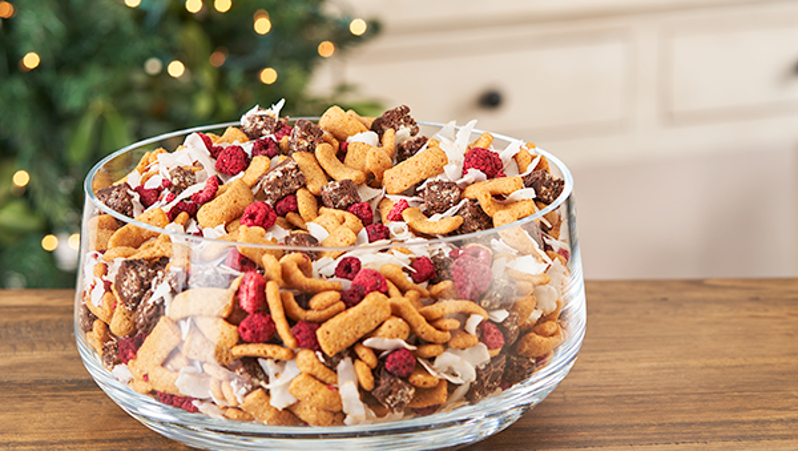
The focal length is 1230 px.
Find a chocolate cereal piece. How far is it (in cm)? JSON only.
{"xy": [281, 181], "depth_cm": 55.5}
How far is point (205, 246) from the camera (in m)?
0.479
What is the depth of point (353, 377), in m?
0.473
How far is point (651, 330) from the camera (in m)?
0.691
